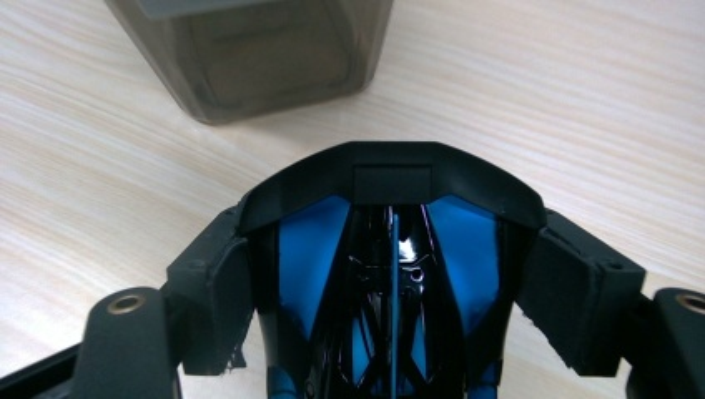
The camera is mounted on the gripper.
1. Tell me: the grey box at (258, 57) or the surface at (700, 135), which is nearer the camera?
grey box at (258, 57)
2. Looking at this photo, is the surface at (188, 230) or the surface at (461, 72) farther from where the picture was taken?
surface at (461, 72)
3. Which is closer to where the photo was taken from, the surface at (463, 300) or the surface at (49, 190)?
surface at (463, 300)
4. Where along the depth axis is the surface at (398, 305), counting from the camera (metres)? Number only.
0.080
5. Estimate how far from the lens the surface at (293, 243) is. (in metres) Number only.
0.077
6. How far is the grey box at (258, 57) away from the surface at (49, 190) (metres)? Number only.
0.135
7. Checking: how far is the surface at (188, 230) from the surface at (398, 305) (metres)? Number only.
0.142
